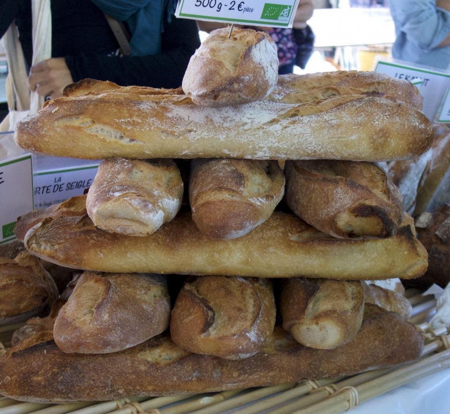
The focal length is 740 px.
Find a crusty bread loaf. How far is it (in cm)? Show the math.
Location: (226, 127)
Endpoints: (18, 127), (431, 130)
Apparent span = sqrt((431 - 18)**2 + (130 - 127)**2) = 413 px
Real span ~ 43.0 cm
Distance = focal length * real span / apparent span = 740 * 43.0 / 413 = 77.0 cm
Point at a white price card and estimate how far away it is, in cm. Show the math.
Location: (61, 184)
Endpoints: (34, 194), (97, 168)
Apparent span = sqrt((97 - 34)**2 + (194 - 168)**2) = 68 px
Real span ~ 9.4 cm
Distance = focal length * real span / apparent span = 740 * 9.4 / 68 = 102.3 cm
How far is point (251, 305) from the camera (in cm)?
77.6
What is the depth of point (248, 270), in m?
0.810
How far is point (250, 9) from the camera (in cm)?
78.3
